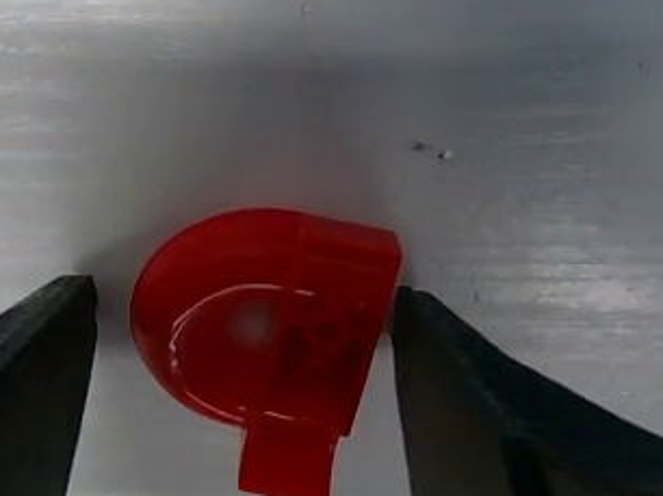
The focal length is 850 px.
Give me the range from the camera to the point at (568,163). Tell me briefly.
14.6 centimeters from the camera.
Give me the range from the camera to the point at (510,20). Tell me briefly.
13.6 centimeters from the camera.
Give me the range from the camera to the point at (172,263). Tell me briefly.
13.8 centimeters from the camera.
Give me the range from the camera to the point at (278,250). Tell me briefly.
13.3 centimeters from the camera.
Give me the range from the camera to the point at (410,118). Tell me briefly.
14.2 centimeters from the camera.
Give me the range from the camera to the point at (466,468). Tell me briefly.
9.5 centimeters from the camera.
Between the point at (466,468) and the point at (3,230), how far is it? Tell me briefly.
That's roughly 9.2 centimeters.
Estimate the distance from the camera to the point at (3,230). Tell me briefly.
I'd say 14.5 centimeters.
